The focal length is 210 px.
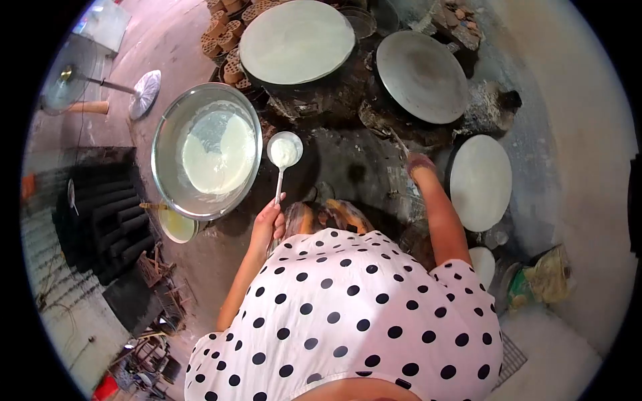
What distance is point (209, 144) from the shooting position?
79.7 cm

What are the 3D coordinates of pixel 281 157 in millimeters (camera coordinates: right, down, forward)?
(-133, -126, 508)

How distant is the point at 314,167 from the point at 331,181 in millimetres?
159

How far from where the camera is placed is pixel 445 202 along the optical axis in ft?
1.357

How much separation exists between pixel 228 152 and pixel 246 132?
12.1cm

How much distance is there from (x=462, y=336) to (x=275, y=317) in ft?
0.748

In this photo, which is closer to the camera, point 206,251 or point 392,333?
point 392,333

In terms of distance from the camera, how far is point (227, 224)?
1.403m

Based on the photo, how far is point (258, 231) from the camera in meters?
0.426

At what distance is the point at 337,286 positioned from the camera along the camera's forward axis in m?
0.262

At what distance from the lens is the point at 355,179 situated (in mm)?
1434

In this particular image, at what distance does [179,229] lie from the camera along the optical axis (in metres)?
0.764

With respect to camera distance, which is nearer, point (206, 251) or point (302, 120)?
point (302, 120)

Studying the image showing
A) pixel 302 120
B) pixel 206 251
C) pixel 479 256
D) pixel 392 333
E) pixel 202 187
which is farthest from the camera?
pixel 206 251

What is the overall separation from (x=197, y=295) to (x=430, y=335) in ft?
7.211

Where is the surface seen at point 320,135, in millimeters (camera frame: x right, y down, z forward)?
(-79, -470, 1306)

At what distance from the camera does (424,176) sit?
468 mm

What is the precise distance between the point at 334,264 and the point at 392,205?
121.2 cm

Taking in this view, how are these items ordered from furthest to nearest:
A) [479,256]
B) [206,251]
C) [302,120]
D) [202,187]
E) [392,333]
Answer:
[206,251], [302,120], [202,187], [479,256], [392,333]

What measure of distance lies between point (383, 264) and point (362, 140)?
120.9cm

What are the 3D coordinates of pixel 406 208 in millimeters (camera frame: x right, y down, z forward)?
(453, 19, 1204)

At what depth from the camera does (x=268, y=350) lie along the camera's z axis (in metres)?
0.188

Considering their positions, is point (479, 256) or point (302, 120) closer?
point (479, 256)
